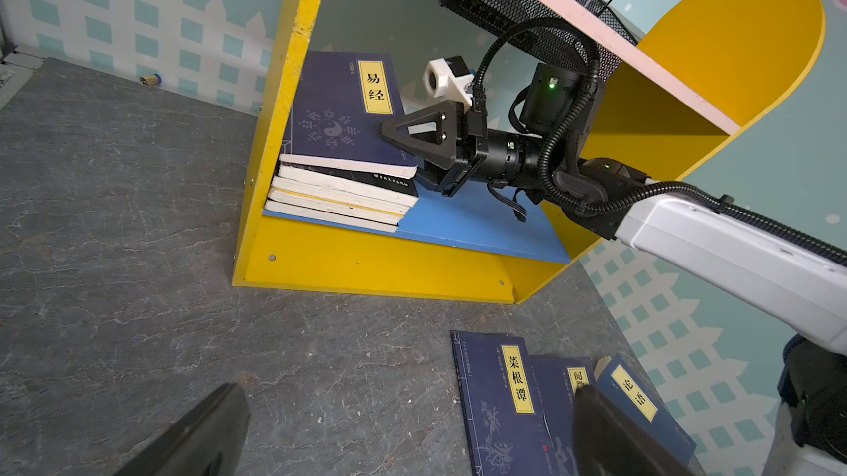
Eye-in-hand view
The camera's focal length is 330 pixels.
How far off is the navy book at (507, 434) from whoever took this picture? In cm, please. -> 45.4 centimeters
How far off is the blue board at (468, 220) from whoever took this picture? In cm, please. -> 48.8 centimeters
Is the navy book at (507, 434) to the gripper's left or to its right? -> right
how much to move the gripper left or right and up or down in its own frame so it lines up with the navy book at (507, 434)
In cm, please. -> right 14.2 centimeters, down 36.7 centimeters
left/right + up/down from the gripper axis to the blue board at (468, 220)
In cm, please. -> right 9.6 centimeters, down 13.7 centimeters
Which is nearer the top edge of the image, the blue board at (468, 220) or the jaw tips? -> the blue board at (468, 220)
